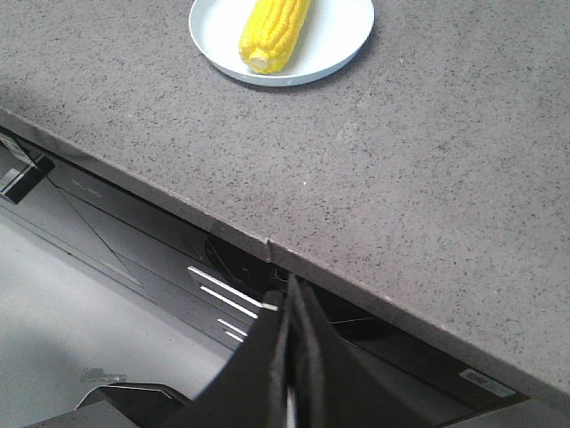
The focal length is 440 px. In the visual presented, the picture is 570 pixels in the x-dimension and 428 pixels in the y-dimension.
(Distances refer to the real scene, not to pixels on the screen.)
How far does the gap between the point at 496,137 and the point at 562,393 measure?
20.2cm

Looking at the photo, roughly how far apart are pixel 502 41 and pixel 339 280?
0.983ft

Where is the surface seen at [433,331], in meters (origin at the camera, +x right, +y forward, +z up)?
(0.105, 0.305, -0.088)

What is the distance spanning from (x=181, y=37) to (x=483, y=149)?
0.319 meters

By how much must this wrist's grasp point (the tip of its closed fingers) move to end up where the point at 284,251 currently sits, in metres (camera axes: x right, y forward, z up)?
(-0.001, 0.224, -0.005)

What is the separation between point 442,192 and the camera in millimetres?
352

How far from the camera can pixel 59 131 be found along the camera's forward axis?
1.327 feet

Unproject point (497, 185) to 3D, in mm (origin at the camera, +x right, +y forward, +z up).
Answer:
(171, 352, 14)

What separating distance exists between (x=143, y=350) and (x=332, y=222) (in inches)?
38.35

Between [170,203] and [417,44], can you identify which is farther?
[417,44]

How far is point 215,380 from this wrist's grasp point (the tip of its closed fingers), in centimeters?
4.5

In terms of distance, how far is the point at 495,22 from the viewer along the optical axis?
0.452 metres

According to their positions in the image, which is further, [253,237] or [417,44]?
[417,44]

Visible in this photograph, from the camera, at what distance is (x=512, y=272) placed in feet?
1.032

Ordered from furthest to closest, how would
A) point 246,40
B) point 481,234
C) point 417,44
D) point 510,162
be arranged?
point 417,44 > point 246,40 > point 510,162 > point 481,234

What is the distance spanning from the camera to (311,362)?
0.079m

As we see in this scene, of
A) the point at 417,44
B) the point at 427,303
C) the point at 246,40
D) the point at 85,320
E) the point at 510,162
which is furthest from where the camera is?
the point at 85,320

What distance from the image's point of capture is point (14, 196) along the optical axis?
1.853ft

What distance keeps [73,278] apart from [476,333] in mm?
1217

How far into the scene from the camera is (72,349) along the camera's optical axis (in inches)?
45.72

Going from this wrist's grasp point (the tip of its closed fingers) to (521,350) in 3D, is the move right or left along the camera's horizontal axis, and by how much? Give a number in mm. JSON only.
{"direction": "right", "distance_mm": 152}

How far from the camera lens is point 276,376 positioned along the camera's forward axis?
0.245 ft

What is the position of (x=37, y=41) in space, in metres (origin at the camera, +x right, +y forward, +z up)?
(-0.260, 0.471, 0.172)

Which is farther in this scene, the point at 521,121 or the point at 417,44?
the point at 417,44

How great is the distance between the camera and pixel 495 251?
32.3 centimetres

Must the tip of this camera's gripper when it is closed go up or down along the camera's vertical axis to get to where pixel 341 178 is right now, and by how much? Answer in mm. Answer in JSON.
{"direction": "up", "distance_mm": 53}

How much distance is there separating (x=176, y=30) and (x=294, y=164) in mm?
217
